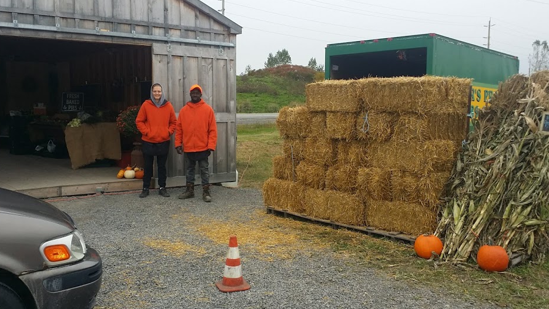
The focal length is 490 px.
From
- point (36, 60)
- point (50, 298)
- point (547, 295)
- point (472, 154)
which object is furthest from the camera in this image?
point (36, 60)

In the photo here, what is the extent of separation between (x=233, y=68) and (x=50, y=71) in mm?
9112

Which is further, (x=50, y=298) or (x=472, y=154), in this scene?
(x=472, y=154)

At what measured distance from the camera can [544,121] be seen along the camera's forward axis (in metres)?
5.60

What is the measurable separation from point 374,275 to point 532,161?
89.4 inches

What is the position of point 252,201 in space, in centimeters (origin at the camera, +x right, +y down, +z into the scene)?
(-40, 87, 901)

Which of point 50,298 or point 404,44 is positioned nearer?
point 50,298

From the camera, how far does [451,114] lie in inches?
236

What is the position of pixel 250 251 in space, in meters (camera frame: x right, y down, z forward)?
(-0.29, 1.14, 5.81)

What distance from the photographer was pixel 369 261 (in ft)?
18.0

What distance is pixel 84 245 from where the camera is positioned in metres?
3.38

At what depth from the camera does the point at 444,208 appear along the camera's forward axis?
5.93 metres

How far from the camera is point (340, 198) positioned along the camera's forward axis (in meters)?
6.88

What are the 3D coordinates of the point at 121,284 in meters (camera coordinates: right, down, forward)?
(-1.43, 1.21, 4.58)

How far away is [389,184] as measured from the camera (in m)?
6.42

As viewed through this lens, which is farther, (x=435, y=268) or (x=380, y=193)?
(x=380, y=193)

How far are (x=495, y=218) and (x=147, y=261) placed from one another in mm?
3838

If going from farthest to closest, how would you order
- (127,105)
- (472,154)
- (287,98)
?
(287,98), (127,105), (472,154)

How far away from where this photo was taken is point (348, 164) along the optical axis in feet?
22.6

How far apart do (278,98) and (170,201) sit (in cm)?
3505

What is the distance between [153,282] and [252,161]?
9.43 metres

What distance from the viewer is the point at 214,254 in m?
5.62

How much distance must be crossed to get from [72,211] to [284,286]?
4.58m
